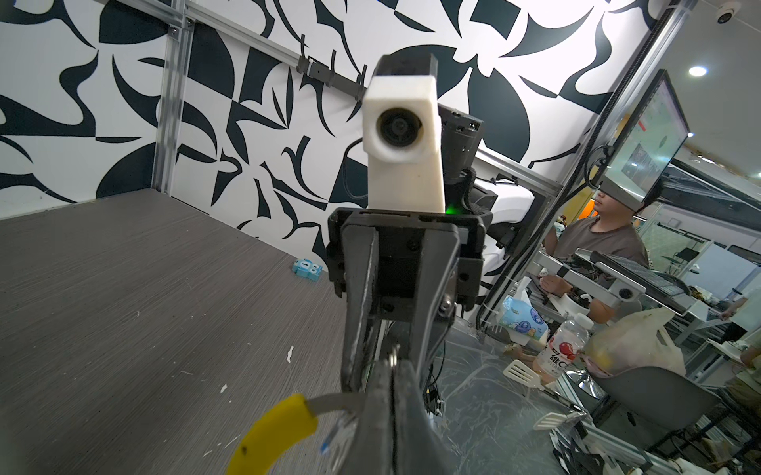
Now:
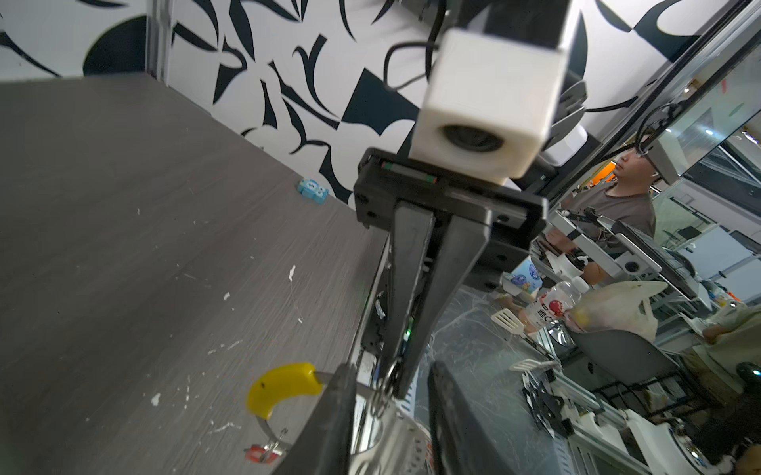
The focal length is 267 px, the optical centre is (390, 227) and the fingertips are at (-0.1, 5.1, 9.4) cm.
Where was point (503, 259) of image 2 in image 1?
[466, 279]
